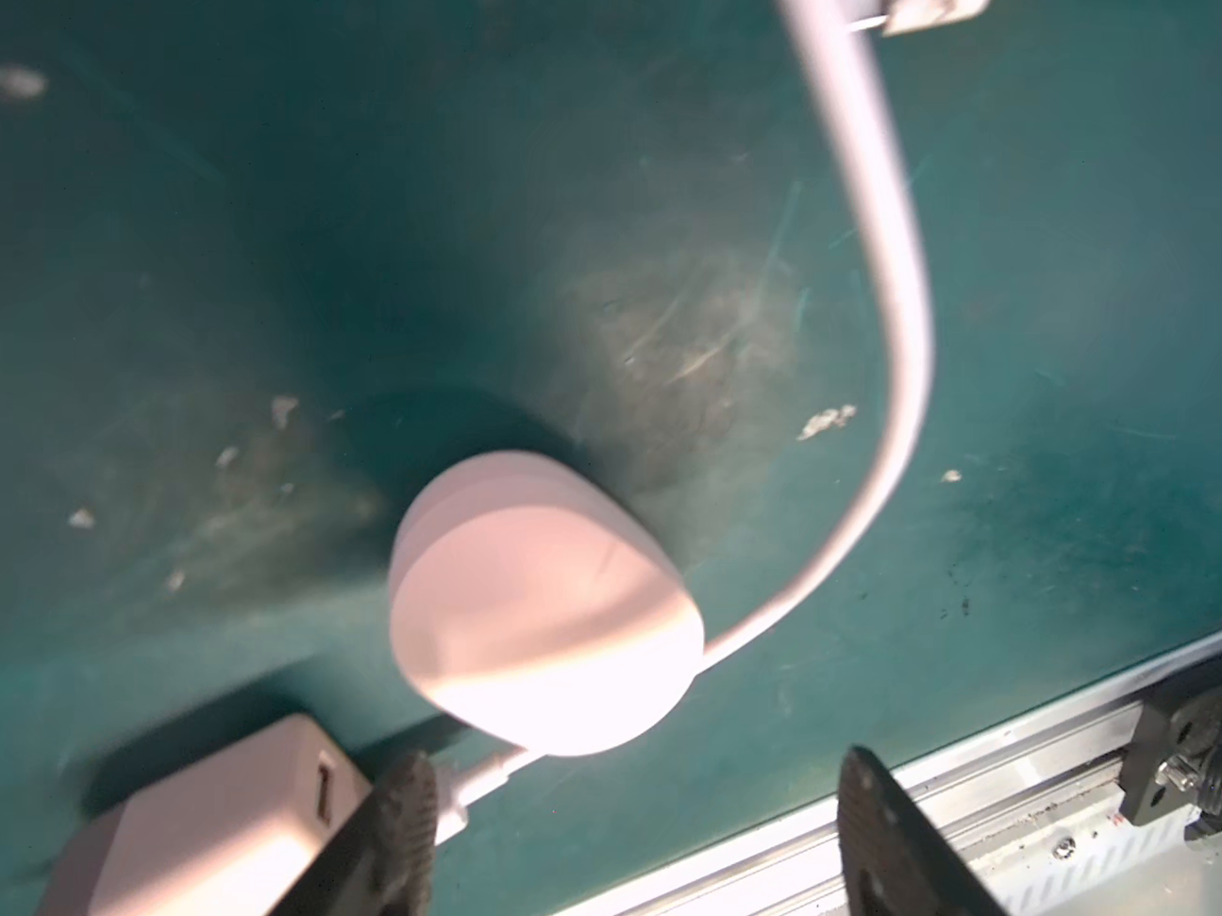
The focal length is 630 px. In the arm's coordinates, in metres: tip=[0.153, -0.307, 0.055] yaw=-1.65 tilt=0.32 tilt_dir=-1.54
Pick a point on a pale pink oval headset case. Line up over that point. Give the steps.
Pale pink oval headset case: at (541, 602)
Where the gripper would land: (611, 695)
Error right in the picture ≈ -0.009 m
Error up in the picture ≈ 0.017 m
Picture right, in the arm's axes = (cos(yaw), sin(yaw)) = (cos(-1.65), sin(-1.65)) = (-0.079, -0.997)
Picture up, in the arm's axes = (-sin(yaw), cos(yaw)) = (0.997, -0.079)
Move = error right · picture right + error up · picture up = -0.009 · (-0.079, -0.997) + 0.017 · (0.997, -0.079) = (0.018, 0.008) m
Target = tip + move = (0.153, -0.307) + (0.018, 0.008) = (0.171, -0.299) m
Distance to move = √(0.018² + 0.008²) = 0.01970 m
Lined up to begin with (within 0.02 m)? 0.01970 < 0.02, so yes
